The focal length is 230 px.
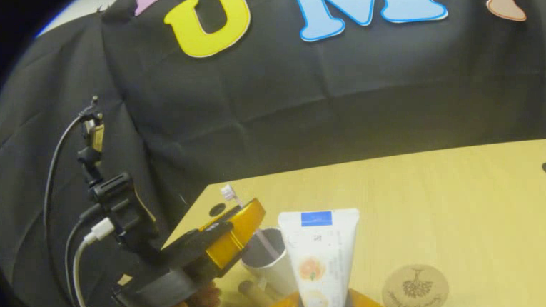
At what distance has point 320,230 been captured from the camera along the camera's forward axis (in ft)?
0.31

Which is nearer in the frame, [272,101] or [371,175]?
[371,175]

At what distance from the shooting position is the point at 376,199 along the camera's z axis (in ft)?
1.33

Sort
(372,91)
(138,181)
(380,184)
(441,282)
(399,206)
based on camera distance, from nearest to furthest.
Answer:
(441,282)
(399,206)
(380,184)
(372,91)
(138,181)

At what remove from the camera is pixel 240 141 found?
0.76m

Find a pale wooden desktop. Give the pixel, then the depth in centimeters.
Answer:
[472, 213], 26.2 centimeters

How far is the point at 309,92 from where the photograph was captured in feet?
1.94

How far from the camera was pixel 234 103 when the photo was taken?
69.8cm

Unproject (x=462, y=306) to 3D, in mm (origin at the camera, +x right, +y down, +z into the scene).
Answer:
(222, 206, 143)

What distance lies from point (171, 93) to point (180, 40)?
223 mm

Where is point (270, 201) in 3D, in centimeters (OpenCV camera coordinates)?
(-0.9, 13.3, 55.2)

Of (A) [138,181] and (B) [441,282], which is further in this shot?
(A) [138,181]

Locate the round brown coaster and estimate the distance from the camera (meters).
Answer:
(415,290), 0.204 meters

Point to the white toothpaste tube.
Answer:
(318,263)

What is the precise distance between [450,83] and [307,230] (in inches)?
21.47

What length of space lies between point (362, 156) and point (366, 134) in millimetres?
77

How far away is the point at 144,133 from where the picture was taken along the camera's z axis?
2.982ft

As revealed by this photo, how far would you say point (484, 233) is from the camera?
217mm

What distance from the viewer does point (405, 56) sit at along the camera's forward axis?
1.399 ft

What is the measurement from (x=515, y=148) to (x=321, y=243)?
61.6cm

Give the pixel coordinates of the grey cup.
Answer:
(265, 260)
